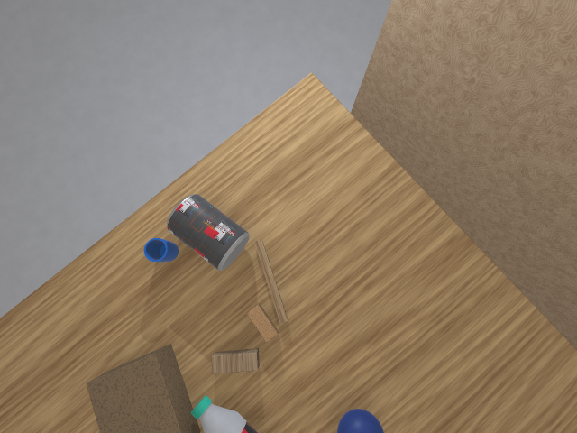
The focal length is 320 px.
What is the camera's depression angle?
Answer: approx. 80°
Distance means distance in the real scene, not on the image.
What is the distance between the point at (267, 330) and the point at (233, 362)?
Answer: approx. 0.07 metres
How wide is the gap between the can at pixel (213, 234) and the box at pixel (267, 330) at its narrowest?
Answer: approx. 0.08 metres
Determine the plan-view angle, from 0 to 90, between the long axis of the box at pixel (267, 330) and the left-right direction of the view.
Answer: approx. 54°
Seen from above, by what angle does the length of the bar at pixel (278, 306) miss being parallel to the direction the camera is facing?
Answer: approx. 14°
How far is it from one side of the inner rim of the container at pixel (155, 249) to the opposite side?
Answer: approx. 0.03 metres
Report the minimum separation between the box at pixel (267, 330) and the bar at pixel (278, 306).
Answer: approx. 0.01 metres
